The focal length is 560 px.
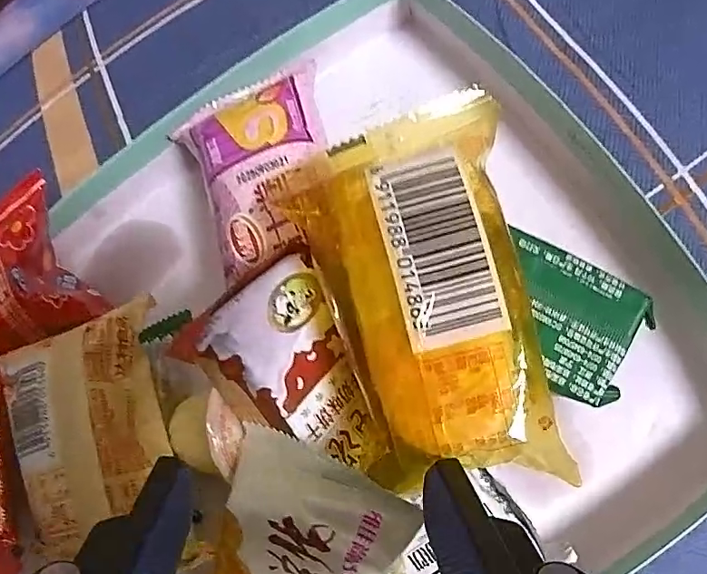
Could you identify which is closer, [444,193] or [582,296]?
[444,193]

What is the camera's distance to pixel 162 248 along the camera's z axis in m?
0.232

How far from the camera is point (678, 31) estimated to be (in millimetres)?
210

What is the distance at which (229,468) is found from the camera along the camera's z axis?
15.8cm

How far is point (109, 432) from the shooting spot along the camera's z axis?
0.155 meters

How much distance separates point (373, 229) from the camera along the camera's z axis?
5.46 inches

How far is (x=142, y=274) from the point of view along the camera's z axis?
231 millimetres

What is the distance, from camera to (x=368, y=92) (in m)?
0.231

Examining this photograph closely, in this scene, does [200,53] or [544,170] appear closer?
[544,170]

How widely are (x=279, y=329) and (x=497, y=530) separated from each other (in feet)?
0.276

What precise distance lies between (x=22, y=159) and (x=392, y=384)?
265 millimetres

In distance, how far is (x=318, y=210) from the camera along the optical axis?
0.509 ft

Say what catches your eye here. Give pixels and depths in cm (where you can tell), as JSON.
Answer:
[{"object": "clear yellow packet", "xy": [438, 301]}, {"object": "white packet", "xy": [311, 573], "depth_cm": 13.3}]

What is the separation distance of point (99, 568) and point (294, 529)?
0.233ft

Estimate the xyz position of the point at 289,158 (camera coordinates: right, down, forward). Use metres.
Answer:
(-0.022, -0.045, 0.189)

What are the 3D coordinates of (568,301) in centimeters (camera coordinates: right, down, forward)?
(6.7, 0.4, 16.4)

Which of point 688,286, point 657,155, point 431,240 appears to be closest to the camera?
point 431,240
